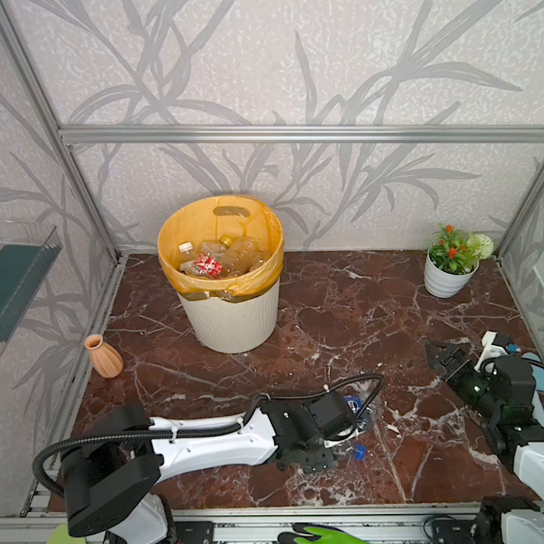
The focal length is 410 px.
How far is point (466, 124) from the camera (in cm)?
96.7
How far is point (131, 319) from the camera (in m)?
1.08
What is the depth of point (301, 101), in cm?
92.6
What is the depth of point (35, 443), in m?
0.90
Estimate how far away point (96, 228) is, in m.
1.14
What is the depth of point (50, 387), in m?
0.96
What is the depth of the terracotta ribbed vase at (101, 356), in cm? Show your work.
Opposite edges: (83, 338), (119, 373)
Real span: about 11.8 cm
Span in pixels = sqrt((119 - 83)^2 + (373 - 338)^2) = 50 px
Distance from the camera = focal length * real span / span in pixels = 410 * 11.8 / 50 = 96.8 cm
